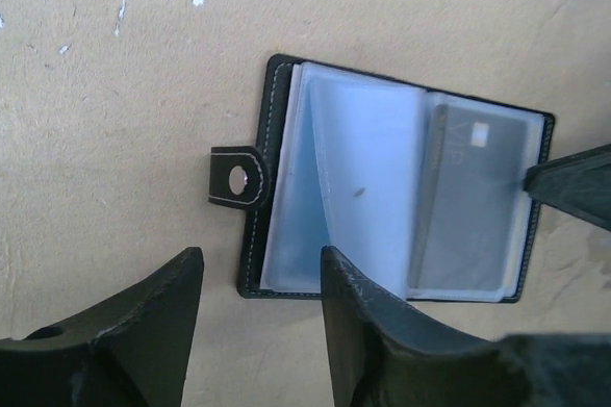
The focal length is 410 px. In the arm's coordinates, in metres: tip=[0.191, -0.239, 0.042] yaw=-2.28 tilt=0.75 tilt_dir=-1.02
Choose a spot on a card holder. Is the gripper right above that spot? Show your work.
Card holder: at (327, 225)
Where the gripper would land: (247, 239)
Gap right in the image: about 0.034 m
Gap up in the image: about 0.006 m
Image right, in the arm's axes = (cos(yaw), sin(yaw)) = (cos(-2.28), sin(-2.28)) = (-0.651, -0.759)
Image up, in the arm's axes = (-sin(yaw), cos(yaw)) = (0.759, -0.651)
Move = gap right * image right + gap up * image up = 0.034 * (-0.651, -0.759) + 0.006 * (0.759, -0.651) = (-0.018, -0.030) m
Goal = tip + move = (0.191, -0.239) + (-0.018, -0.030) = (0.173, -0.269) m
Distance to move = sqrt((-0.018)^2 + (-0.030)^2) = 0.035 m
Lined up (within 0.02 m)? 0.035 >= 0.02, so no
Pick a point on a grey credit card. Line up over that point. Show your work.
Grey credit card: at (471, 202)
Where the gripper would land: (247, 239)
Gap right in the image: about 0.109 m
Gap up in the image: about 0.013 m
Image right, in the arm's axes = (cos(yaw), sin(yaw)) = (cos(-2.28), sin(-2.28)) = (-0.651, -0.759)
Image up, in the arm's axes = (-sin(yaw), cos(yaw)) = (0.759, -0.651)
Move = gap right * image right + gap up * image up = 0.109 * (-0.651, -0.759) + 0.013 * (0.759, -0.651) = (-0.061, -0.091) m
Goal = tip + move = (0.191, -0.239) + (-0.061, -0.091) = (0.130, -0.330) m
Distance to move = sqrt((-0.061)^2 + (-0.091)^2) = 0.110 m
Lined up to begin with (within 0.02 m)? 0.110 >= 0.02, so no
